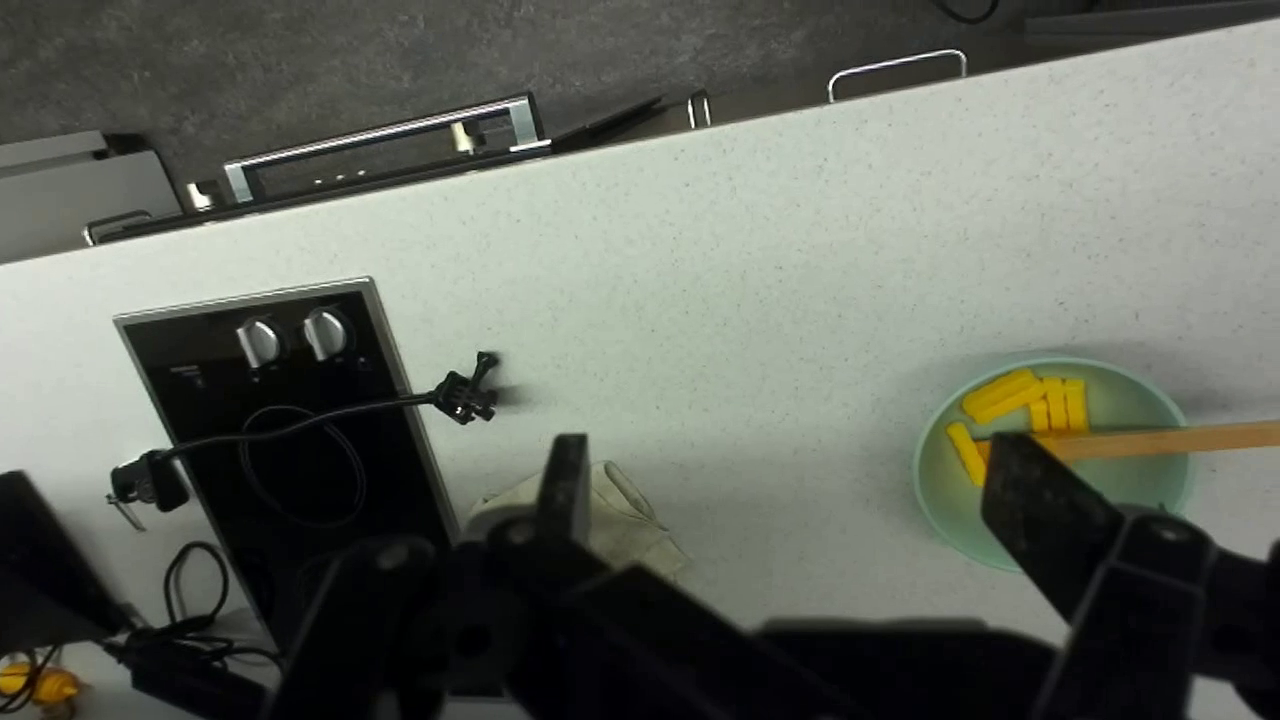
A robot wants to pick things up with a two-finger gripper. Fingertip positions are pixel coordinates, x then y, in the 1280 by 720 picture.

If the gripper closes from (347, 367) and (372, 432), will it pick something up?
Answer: No

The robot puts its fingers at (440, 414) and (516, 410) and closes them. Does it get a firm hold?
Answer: Yes

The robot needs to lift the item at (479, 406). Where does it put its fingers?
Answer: [[445, 351], [481, 432]]

